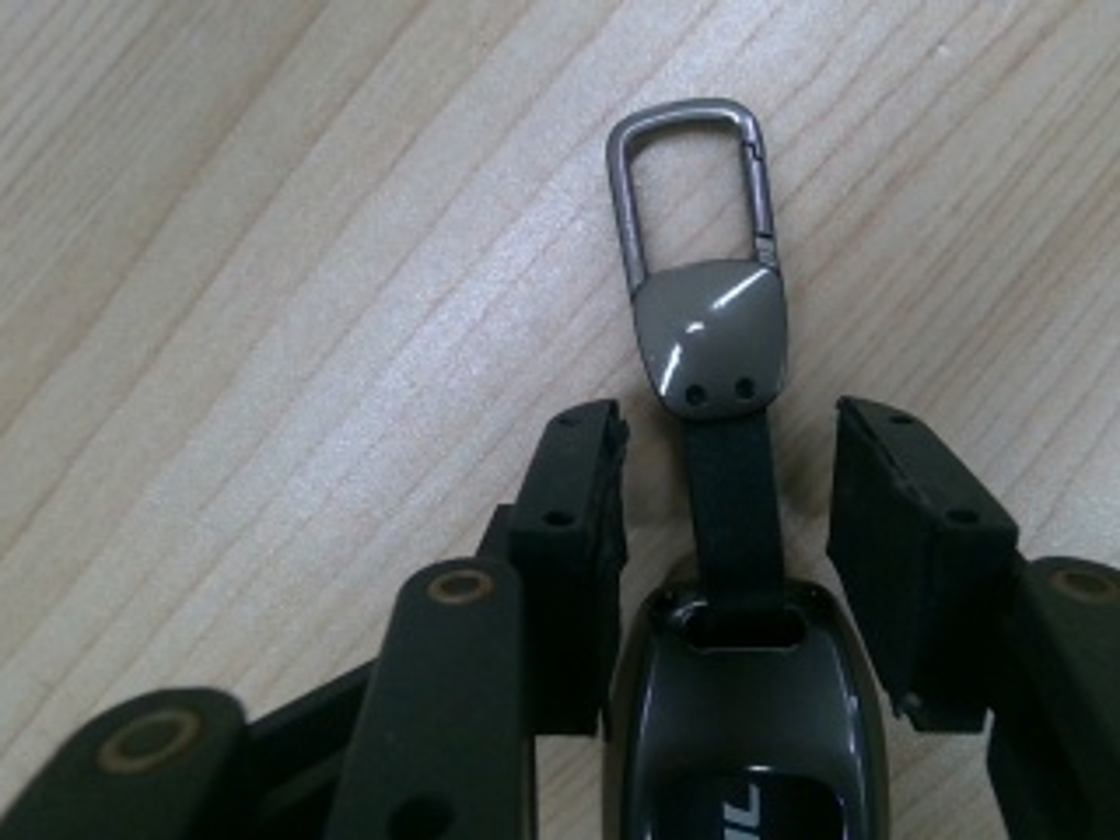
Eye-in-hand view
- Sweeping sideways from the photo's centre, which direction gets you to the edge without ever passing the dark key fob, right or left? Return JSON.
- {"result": "left"}
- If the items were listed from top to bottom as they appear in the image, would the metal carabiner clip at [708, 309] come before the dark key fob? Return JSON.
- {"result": "yes"}
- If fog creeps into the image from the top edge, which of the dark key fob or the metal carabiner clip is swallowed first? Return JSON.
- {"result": "the metal carabiner clip"}
